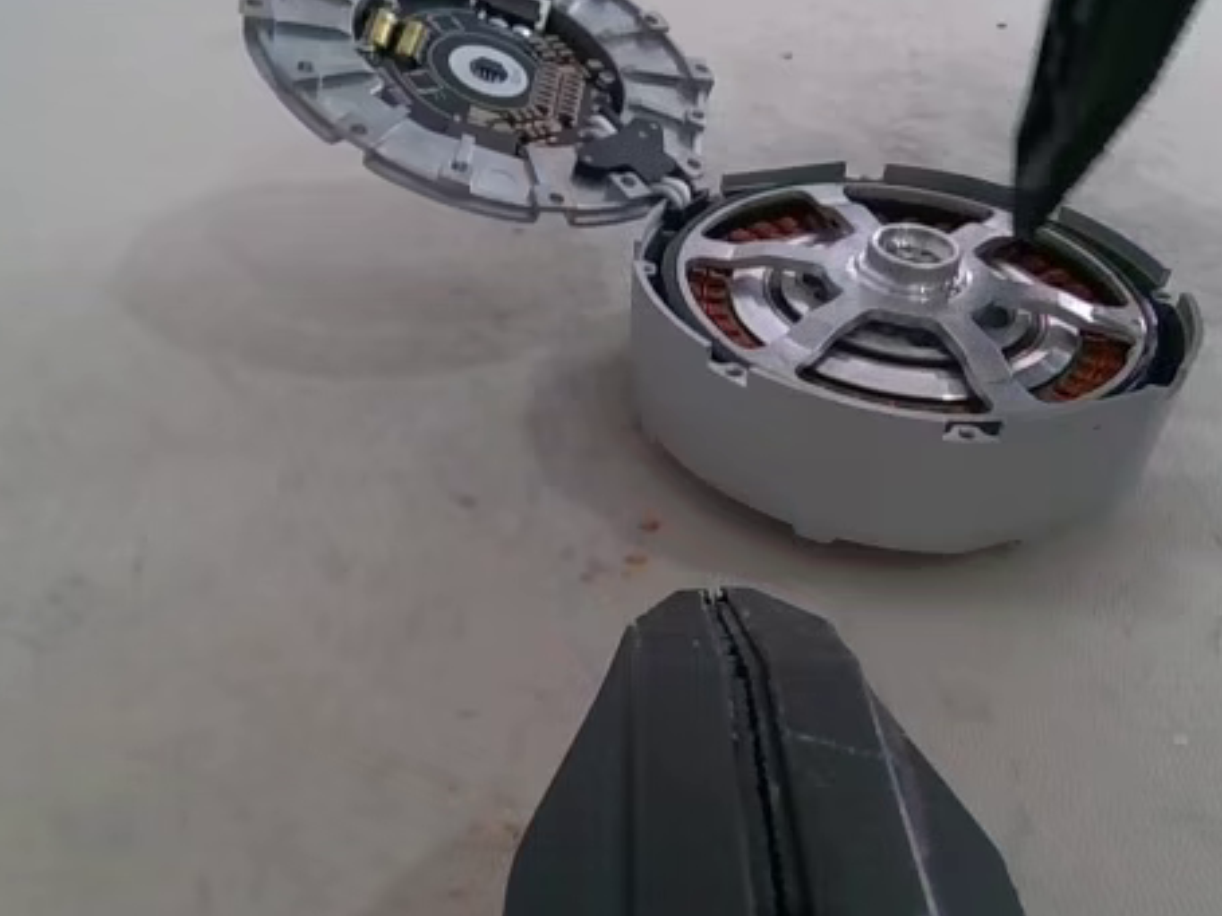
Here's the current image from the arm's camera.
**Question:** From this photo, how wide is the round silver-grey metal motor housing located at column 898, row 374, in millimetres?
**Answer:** ~84 mm

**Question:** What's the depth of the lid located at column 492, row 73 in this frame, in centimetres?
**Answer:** ~19.8 cm

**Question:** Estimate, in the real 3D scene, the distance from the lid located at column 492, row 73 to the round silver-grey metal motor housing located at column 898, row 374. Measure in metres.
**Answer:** ~0.097 m

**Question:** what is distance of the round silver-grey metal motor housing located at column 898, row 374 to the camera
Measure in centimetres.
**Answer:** ~16.4 cm

